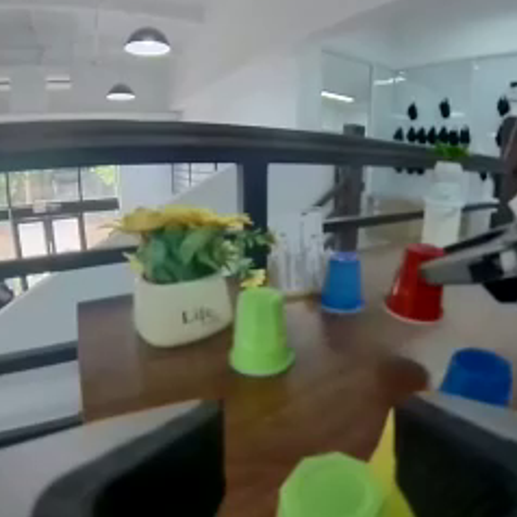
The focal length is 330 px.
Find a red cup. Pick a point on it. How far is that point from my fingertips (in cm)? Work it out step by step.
Where the fingertips would meet: pixel (324, 388), depth ≈ 11.0 cm
Red cup: pixel (413, 298), depth ≈ 35.8 cm
Ahead = object depth - fingertip depth = 35.8 - 11.0 = 24.8 cm
Right of the fingertips ≈ 11.9 cm
Down from the fingertips ≈ 1.6 cm
Distance = √(ahead² + right² + down²) = √(24.8² + 11.9² + 1.6²) = 27.6 cm
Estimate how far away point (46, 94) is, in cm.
428.0
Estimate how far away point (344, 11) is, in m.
2.39
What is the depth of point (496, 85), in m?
3.21
